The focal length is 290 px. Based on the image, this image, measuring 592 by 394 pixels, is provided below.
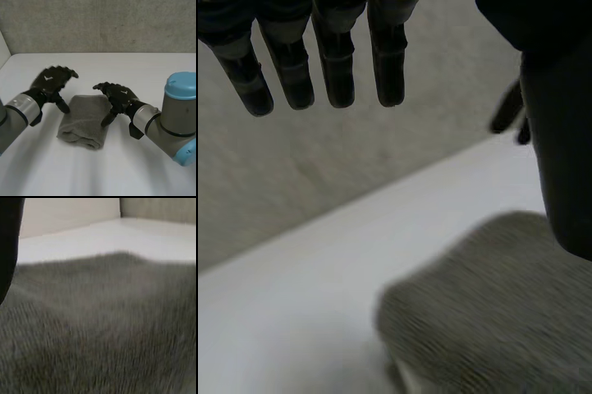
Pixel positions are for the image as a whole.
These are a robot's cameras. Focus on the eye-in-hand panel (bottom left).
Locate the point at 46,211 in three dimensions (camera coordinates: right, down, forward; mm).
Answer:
(-130, -216, 747)

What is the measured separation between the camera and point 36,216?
73.4 cm

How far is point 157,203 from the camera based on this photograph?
0.81 meters

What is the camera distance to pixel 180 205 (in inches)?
29.66

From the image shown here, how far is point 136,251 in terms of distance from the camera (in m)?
0.52

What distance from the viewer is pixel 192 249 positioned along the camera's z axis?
51.9cm

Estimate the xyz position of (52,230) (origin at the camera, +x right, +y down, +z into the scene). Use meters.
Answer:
(-0.116, -0.172, 0.770)

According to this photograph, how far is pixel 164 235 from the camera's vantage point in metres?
0.63

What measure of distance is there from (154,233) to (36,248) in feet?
0.85

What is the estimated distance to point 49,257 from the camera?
52.7 cm

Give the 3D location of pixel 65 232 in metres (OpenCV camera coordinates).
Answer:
(-0.084, -0.164, 0.756)

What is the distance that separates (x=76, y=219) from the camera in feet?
2.67

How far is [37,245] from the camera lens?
0.63 meters
